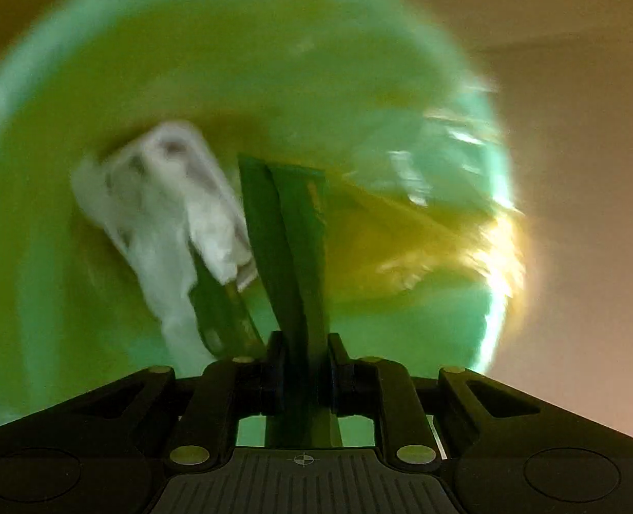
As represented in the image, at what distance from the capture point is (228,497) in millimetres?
48

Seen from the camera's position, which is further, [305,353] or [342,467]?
[305,353]

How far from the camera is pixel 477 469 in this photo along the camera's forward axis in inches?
2.07

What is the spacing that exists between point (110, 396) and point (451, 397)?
78 millimetres

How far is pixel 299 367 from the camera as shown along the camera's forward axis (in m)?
0.114

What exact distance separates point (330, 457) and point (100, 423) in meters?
0.044

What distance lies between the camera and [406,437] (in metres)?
0.065

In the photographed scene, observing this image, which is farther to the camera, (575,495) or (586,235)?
(586,235)

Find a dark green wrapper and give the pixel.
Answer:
[291, 241]

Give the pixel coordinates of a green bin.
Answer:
[44,231]

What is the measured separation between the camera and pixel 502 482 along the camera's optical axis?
0.159 feet

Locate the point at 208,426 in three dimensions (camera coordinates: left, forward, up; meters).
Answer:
(0.020, 0.067, -0.033)

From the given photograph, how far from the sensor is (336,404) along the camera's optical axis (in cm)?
9.9

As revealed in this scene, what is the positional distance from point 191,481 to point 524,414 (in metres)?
0.068

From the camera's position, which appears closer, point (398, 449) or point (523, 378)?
point (398, 449)

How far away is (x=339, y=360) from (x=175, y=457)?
0.059 meters

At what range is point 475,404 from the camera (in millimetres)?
73

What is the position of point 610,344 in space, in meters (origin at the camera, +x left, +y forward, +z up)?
(-0.211, 0.209, -0.063)

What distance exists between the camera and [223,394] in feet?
0.262
